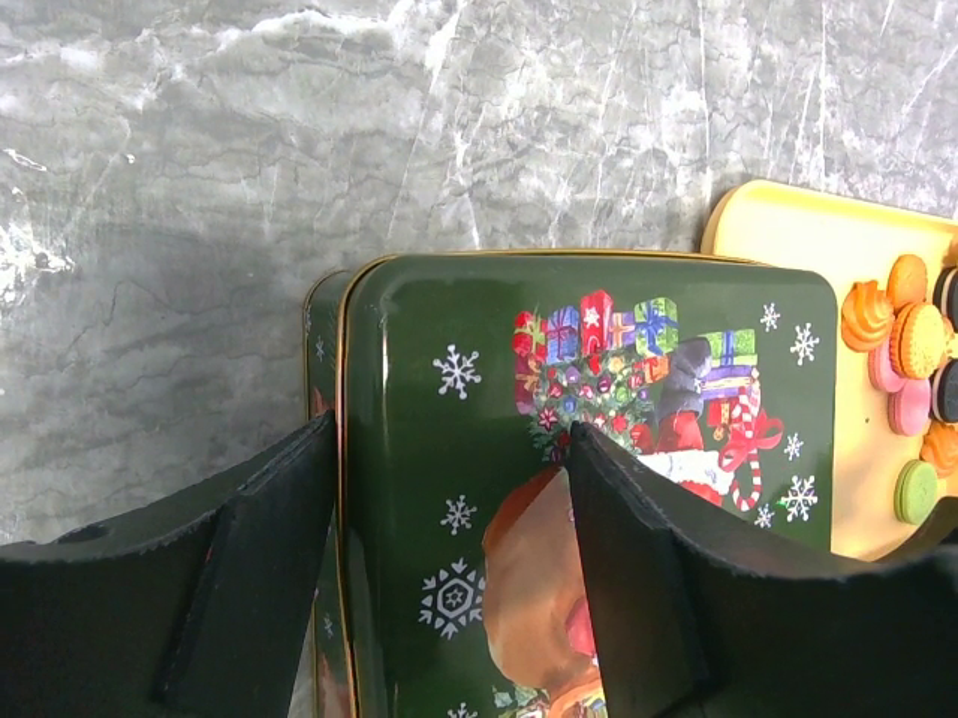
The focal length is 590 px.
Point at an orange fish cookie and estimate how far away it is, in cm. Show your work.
Pixel: (865, 307)
Endpoints: (868, 281), (868, 350)
Size in pixels = 350 - 281 = 69 px
Actual size ≈ 3.9 cm
Distance = focal length · actual size / size in pixels = 590 · 3.9 / 69 = 33.3 cm
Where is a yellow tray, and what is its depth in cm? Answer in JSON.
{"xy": [770, 223], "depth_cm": 28.7}
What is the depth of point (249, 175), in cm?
16.2
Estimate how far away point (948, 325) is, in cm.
36.5
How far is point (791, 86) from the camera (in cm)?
29.1
